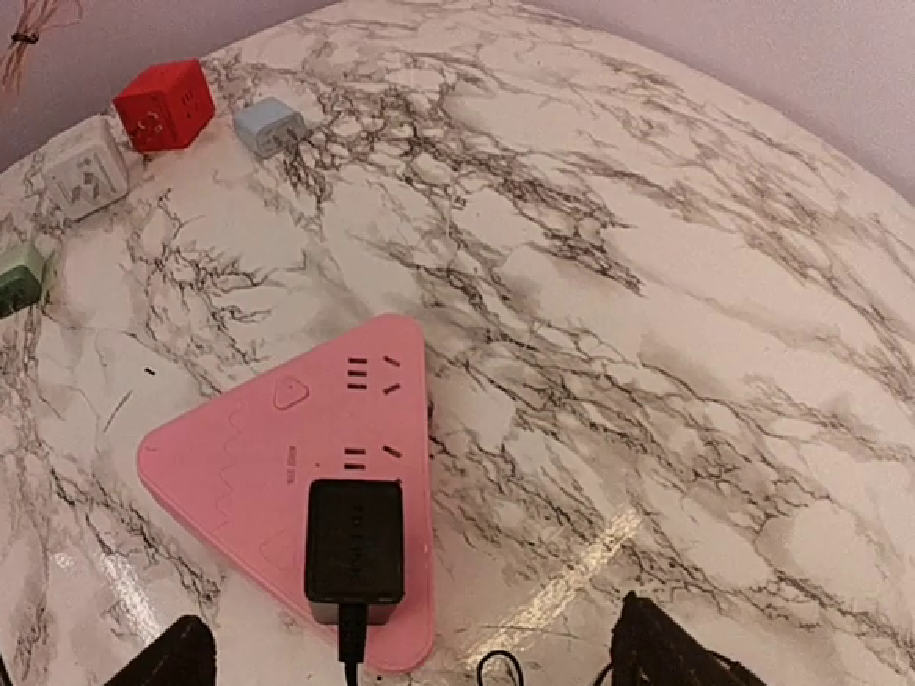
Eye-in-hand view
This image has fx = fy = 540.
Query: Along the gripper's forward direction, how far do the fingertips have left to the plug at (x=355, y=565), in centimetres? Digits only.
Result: 3.7
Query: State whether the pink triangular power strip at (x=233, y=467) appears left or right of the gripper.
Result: left
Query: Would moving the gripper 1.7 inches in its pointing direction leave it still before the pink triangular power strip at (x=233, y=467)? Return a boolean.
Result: true
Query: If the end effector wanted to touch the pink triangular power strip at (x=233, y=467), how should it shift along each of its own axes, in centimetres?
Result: left: 6.3, down: 2.9, forward: 9.9
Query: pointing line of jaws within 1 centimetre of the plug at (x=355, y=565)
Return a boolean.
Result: false
